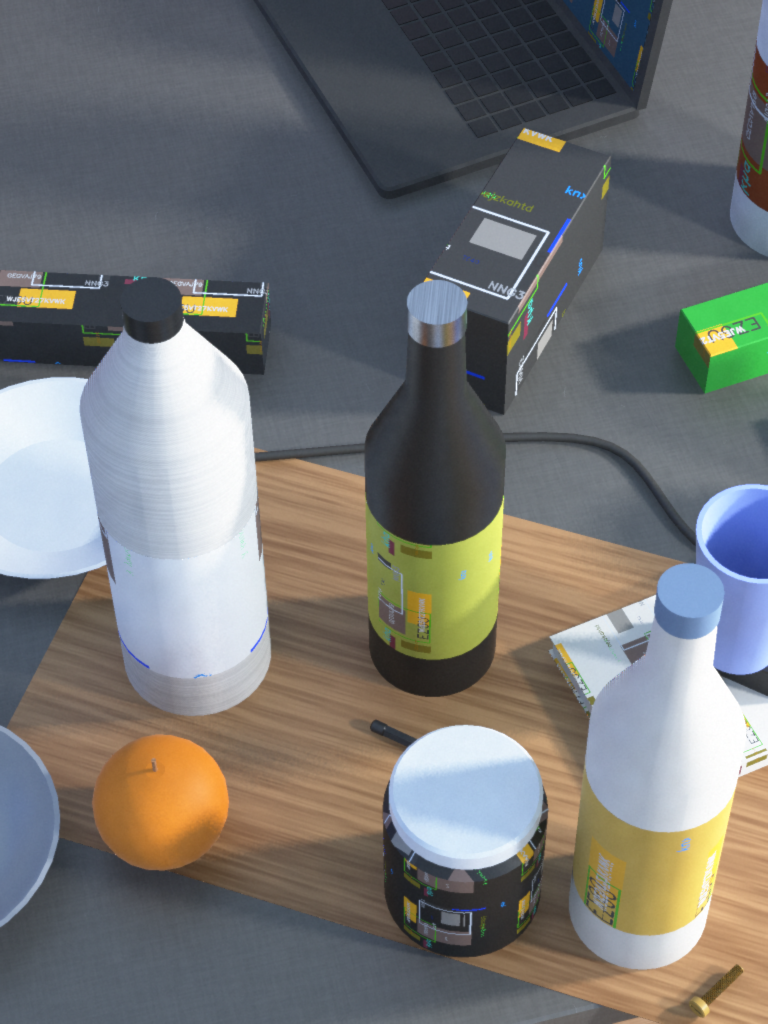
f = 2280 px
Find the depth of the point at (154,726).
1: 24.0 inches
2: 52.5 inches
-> 2
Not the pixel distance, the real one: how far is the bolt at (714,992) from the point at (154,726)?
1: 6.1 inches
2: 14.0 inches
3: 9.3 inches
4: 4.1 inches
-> 2
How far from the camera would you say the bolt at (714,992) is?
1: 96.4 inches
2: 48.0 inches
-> 2
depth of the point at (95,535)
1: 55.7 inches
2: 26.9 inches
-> 1
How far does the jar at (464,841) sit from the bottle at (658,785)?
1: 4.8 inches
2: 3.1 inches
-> 1
